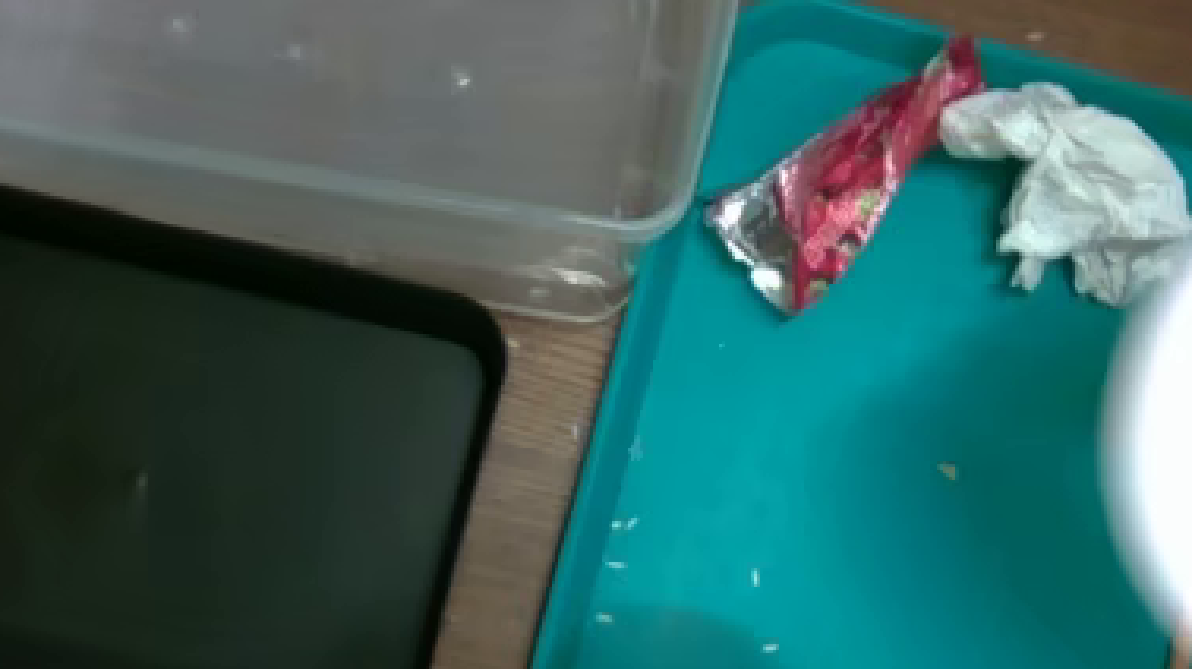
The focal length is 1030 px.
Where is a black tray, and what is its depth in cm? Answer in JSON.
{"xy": [74, 500], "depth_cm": 39.4}
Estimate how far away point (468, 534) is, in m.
0.403
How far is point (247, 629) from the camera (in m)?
0.392
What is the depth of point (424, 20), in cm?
43.1
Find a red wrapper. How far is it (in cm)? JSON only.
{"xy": [796, 222], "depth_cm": 40.3}
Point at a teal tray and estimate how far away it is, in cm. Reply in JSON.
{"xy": [887, 604], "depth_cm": 40.9}
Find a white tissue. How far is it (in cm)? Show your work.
Location: (1095, 206)
Edges: (1025, 90), (1130, 295)
Apparent size = sqrt((1130 - 1025)^2 + (295 - 90)^2) = 230 px
Real size: about 9.4 cm
Depth = focal length * real size / apparent size = 1030 * 9.4 / 230 = 42.1 cm
